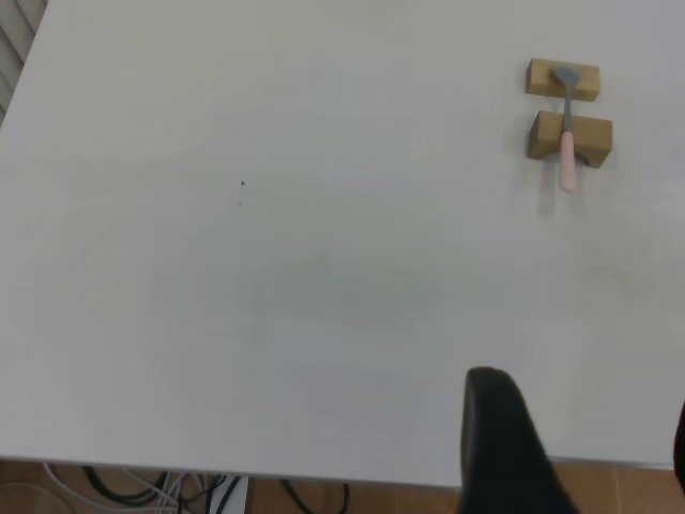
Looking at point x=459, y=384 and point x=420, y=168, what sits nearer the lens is point x=459, y=384.
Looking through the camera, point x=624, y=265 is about 0.54 meters away.
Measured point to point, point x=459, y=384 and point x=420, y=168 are 0.20 meters apart.
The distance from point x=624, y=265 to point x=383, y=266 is 0.20 meters.
